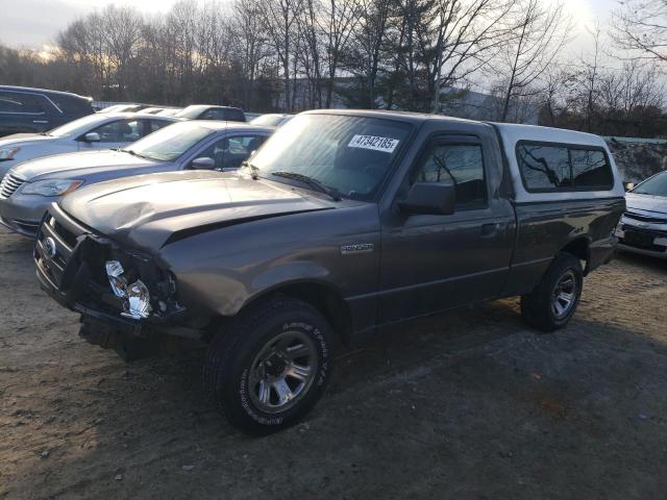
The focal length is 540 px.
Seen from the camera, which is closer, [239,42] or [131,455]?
[131,455]

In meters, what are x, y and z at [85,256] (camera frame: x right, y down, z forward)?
(-1.35, 0.04, 2.93)

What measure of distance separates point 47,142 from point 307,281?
6.55 metres

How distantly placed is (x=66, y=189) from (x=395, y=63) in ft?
91.9

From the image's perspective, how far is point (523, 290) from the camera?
4828mm

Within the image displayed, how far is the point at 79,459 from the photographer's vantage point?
9.29ft

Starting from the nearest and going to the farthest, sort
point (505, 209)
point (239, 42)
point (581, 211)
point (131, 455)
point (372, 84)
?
point (131, 455) < point (505, 209) < point (581, 211) < point (372, 84) < point (239, 42)

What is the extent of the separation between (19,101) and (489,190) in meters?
10.8

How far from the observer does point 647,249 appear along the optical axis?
848cm

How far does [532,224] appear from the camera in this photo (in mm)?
4535

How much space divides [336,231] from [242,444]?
1342mm

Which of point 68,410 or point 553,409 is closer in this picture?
point 68,410

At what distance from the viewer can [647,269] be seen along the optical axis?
27.8 ft

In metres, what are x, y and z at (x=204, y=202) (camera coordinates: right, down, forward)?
(-0.76, -0.28, 3.17)

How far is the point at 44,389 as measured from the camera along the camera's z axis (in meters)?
3.46

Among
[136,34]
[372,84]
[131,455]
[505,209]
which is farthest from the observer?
[136,34]

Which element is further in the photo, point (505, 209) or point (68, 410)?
point (505, 209)

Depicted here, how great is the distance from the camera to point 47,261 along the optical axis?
336 cm

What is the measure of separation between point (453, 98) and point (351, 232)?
98.5ft

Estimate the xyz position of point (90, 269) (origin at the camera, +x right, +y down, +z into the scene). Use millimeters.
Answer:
(-1342, 106, 2953)

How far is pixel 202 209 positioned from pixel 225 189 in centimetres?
57

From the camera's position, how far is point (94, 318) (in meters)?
2.91

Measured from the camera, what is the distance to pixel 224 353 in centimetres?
286
